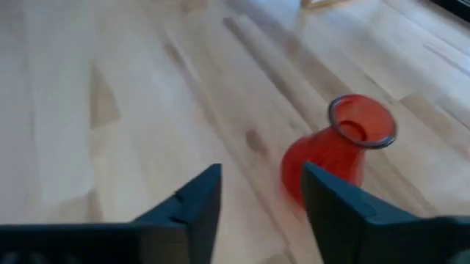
For alignment with the red vase, what lateral step should the arm take? In centimetres, please. Use signs: + is right.
+7.2
Given the gripper's current pointing direction, how far ahead of the fingertips is the red vase? In centimetres, please.
5.4
